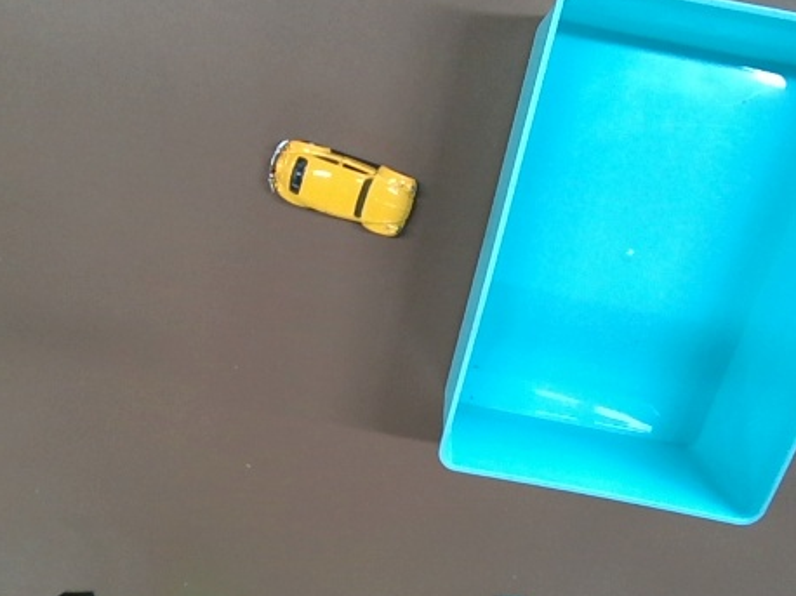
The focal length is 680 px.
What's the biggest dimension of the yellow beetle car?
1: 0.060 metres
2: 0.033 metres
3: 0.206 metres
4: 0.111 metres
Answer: 4
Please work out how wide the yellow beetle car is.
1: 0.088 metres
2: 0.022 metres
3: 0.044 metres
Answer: 3
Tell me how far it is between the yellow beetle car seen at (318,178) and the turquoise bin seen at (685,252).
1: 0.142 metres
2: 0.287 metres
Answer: 2
